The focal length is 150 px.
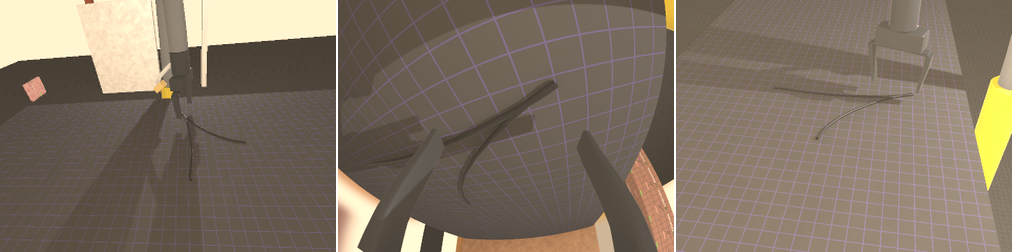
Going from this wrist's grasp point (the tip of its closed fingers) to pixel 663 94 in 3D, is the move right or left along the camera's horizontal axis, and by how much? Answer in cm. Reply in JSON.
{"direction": "right", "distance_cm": 142.6}

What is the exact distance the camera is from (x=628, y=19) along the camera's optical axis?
2.83 inches

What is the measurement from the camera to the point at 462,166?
19.3 cm

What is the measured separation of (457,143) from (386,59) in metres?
0.114

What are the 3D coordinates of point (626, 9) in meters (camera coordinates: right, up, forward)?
(0.092, 0.089, 0.067)

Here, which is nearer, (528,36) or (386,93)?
(528,36)

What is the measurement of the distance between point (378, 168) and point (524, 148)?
0.929 feet

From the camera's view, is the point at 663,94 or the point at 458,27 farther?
the point at 663,94

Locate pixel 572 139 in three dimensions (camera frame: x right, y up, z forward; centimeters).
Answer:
(7.2, -1.5, 15.8)

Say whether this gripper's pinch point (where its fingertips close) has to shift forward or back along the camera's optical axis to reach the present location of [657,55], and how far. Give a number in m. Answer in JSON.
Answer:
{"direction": "back", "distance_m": 0.025}

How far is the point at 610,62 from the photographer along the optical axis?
0.099 metres

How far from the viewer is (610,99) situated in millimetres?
122

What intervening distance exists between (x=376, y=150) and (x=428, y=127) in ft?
0.444

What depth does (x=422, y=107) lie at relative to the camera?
0.131 metres

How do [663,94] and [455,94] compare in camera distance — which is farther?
[663,94]

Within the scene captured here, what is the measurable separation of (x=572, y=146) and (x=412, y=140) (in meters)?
0.189

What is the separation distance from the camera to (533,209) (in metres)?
0.308

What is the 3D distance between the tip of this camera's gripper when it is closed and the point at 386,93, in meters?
0.130

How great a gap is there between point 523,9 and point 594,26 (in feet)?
0.173

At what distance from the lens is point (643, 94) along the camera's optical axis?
114 millimetres

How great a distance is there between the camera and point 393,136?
6.27 inches

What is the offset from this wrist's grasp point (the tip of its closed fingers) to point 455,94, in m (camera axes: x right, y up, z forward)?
(-0.046, 0.036, 0.014)

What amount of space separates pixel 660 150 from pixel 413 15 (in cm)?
268.5

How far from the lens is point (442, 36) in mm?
90

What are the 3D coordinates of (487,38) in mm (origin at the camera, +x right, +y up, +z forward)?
(-13, 60, 93)
